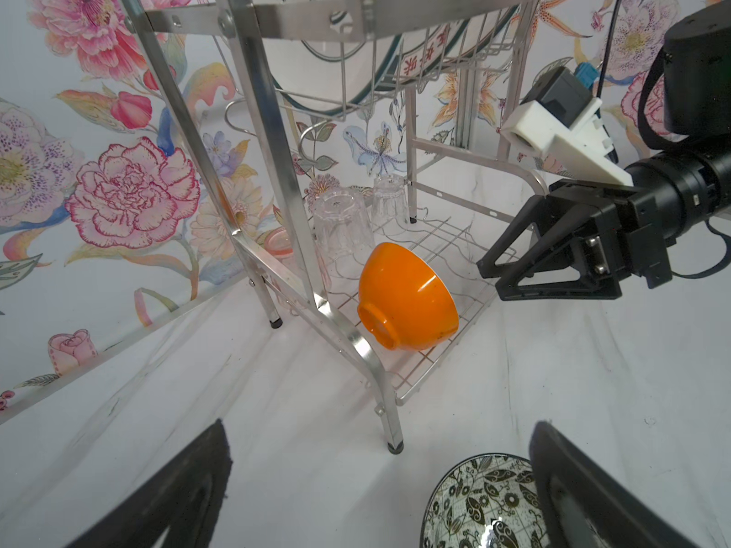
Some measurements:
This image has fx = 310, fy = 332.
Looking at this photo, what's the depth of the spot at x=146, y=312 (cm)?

around 49.9 centimetres

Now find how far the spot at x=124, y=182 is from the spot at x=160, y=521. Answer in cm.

around 47.4 centimetres

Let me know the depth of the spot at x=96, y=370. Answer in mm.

around 429 millimetres

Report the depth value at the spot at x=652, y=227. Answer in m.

around 0.186 metres

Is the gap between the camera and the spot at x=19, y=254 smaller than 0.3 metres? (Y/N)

N

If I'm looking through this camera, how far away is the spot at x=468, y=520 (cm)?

around 22.8 centimetres

